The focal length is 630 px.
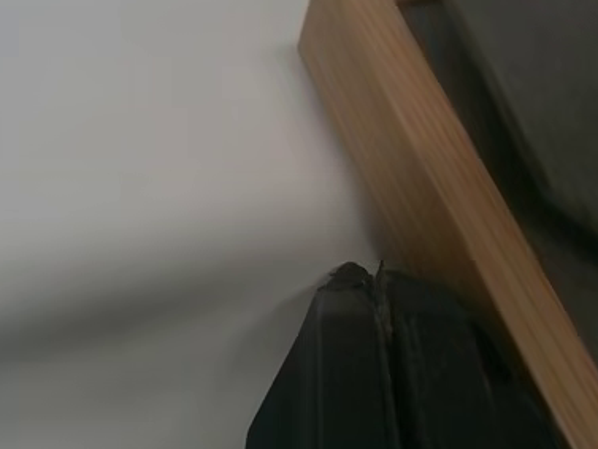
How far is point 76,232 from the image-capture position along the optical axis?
101mm

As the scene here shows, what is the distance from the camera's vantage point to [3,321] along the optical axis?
0.094m

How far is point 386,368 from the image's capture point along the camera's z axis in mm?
68

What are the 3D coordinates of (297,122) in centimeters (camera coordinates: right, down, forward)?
(0.0, -1.9, 11.7)

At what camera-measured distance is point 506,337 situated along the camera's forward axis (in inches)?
3.14

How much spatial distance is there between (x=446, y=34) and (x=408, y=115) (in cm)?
2.1

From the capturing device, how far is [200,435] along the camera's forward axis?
0.092 metres

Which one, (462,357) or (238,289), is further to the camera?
(238,289)

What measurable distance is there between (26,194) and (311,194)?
47mm

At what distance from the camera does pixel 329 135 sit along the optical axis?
118mm

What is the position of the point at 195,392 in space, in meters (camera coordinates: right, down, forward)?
(-0.016, 0.025, 0.094)

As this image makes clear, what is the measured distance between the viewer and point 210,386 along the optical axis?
0.095 m

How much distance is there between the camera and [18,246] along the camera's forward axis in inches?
3.88

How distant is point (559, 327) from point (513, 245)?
1.2 cm

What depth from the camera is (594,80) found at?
0.318 feet

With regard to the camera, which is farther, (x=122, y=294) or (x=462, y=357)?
(x=122, y=294)

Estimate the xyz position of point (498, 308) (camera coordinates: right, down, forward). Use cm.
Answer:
(2.6, 1.1, 8.0)

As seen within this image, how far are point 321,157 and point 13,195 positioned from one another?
0.052 metres
